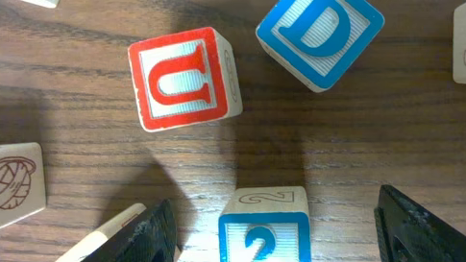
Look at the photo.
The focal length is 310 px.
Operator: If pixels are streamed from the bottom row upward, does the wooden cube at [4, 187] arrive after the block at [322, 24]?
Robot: no
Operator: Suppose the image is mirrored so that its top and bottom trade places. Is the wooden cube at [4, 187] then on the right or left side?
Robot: left
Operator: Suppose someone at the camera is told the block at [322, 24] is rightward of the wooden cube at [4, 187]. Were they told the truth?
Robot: yes
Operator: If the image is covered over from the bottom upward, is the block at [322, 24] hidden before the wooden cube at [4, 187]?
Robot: no
